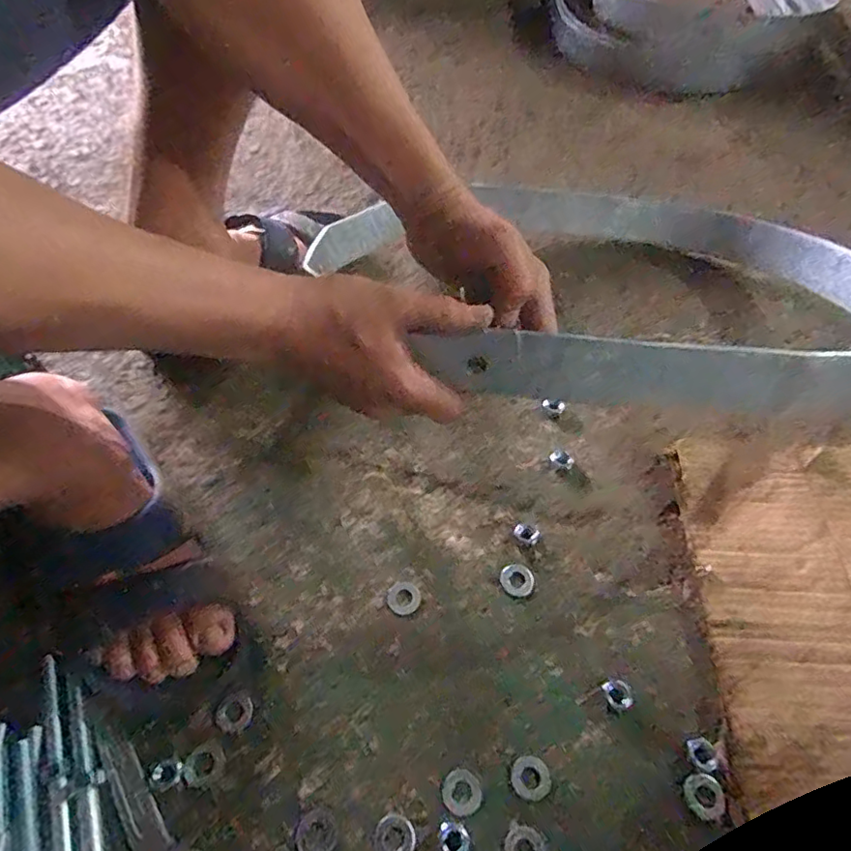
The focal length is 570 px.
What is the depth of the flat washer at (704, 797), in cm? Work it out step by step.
Endpoints: (704, 773), (704, 821)
Real size ≈ 3.1 cm
Apparent size = 821 − 773 = 48 px
Depth = focal length × real size / apparent size = 570 × 3.1 / 48 = 36.8 cm
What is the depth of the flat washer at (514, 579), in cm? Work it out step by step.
Endpoints: (498, 580), (535, 580)
Real size ≈ 2.9 cm
Apparent size = 535 − 498 = 37 px
Depth = focal length × real size / apparent size = 570 × 2.9 / 37 = 44.7 cm
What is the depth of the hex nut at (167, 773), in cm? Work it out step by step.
Endpoints: (148, 775), (182, 775)
Real size ≈ 2.3 cm
Apparent size = 182 − 148 = 34 px
Depth = focal length × real size / apparent size = 570 × 2.3 / 34 = 38.6 cm
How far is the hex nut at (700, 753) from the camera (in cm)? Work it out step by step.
Endpoints: (703, 736), (703, 771)
Real size ≈ 2.3 cm
Apparent size = 771 − 736 = 35 px
Depth = focal length × real size / apparent size = 570 × 2.3 / 35 = 37.5 cm
